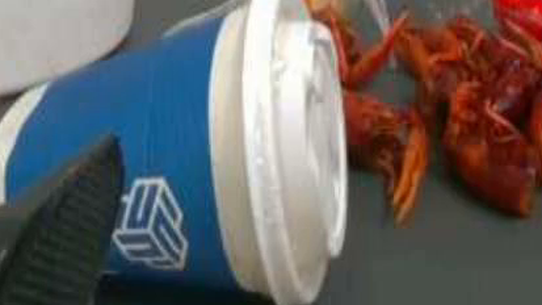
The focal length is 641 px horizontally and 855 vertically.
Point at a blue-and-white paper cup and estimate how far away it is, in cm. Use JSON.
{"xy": [172, 152], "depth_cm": 20.2}
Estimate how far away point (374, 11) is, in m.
0.42
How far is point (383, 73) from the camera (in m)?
0.41
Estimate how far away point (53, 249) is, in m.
0.09
